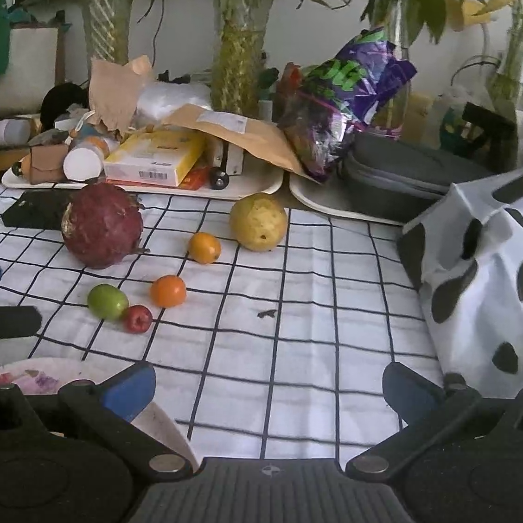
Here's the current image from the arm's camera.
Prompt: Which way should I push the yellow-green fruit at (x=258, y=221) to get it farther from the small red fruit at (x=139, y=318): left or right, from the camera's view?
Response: Right

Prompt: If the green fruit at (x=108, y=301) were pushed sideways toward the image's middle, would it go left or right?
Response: Right

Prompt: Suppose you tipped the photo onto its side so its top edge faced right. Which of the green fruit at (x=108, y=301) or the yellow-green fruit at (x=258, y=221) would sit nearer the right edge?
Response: The yellow-green fruit

